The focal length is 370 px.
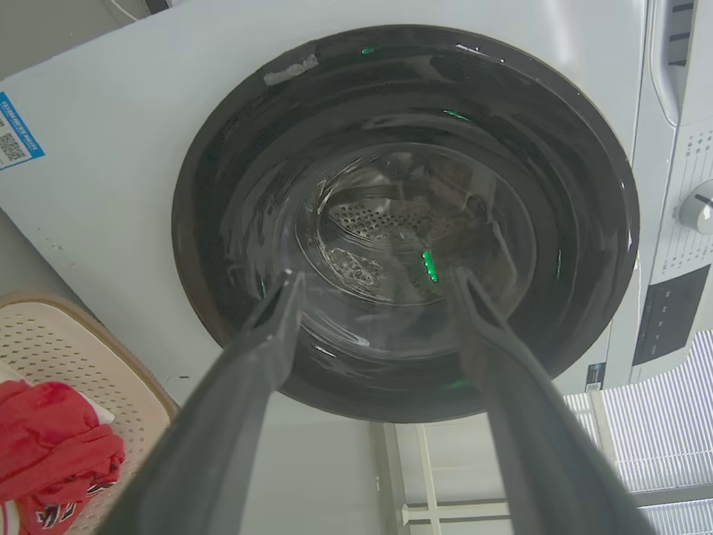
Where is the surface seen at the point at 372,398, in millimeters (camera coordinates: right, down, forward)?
(23, 190, 532)

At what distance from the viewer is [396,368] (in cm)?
51.9

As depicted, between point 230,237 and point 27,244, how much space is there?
12.34 inches

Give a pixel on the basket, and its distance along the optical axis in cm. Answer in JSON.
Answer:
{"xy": [81, 349], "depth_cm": 43.8}

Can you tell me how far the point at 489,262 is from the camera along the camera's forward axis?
447 mm

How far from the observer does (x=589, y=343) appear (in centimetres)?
42.7

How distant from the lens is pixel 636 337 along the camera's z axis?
0.51 metres

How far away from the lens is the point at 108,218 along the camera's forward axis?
0.45 meters

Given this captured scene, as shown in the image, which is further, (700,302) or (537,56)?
(700,302)

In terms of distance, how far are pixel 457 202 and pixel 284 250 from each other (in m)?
0.22

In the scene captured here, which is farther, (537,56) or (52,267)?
(52,267)

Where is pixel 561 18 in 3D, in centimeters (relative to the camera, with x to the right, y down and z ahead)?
(16.9, -20.6, 27.6)

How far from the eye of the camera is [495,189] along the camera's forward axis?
0.37 metres

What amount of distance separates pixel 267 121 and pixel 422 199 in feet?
0.64

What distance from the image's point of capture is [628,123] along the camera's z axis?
32.6 centimetres

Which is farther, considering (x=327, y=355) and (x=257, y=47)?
(x=327, y=355)

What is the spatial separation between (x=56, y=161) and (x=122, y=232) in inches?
3.93

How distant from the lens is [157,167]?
39.8 centimetres
